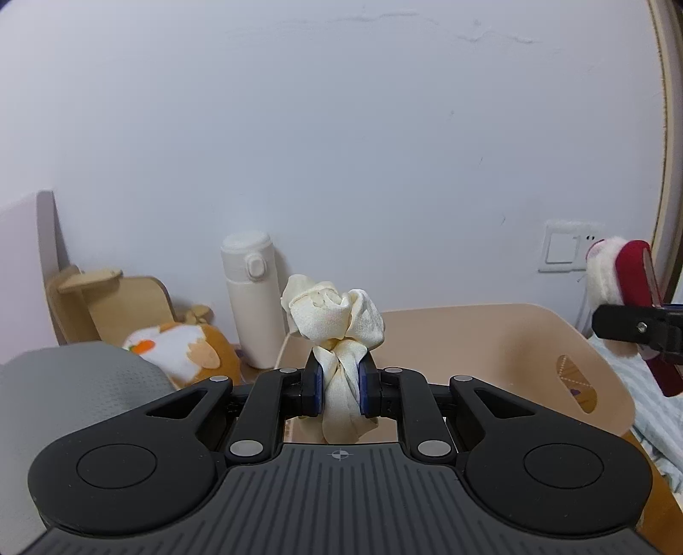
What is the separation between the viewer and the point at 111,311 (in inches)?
15.05

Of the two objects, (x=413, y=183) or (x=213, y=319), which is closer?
(x=413, y=183)

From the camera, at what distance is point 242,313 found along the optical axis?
1.243ft

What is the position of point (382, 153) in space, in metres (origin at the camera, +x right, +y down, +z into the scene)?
(0.053, -0.157, 0.374)

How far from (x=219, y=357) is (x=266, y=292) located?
10.0 cm

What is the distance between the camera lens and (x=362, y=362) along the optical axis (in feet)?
0.392

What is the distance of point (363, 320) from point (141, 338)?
306 millimetres

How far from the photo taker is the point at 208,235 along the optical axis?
40.0 cm

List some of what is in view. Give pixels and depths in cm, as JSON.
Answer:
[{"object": "cream satin scrunchie", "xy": [335, 316], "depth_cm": 12.1}]

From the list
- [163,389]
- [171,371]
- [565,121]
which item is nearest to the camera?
[163,389]

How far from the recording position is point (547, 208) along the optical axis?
0.419 metres

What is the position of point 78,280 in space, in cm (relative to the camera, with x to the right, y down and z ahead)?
(-38.6, 0.1, 35.2)

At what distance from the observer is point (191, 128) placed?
1.107 ft

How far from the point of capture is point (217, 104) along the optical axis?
0.329 m

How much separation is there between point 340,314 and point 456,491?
0.083 metres

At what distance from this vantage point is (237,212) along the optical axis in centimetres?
39.1

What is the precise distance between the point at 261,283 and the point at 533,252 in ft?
1.373

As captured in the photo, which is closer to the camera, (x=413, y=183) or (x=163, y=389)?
(x=163, y=389)
